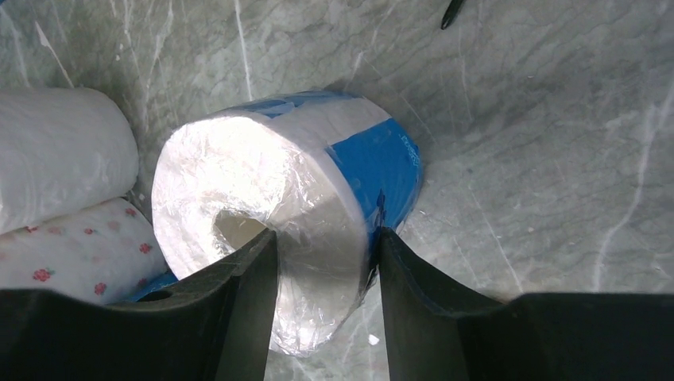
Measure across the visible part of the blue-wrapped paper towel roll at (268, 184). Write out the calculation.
Real span ≈ 8.8 cm
Edge pixels: (187, 124), (369, 260)
Span in pixels = √((369 - 187)² + (260 - 124)²) = 227 px
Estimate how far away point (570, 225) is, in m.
0.191
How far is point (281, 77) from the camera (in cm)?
22.9
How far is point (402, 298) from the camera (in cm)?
8.5
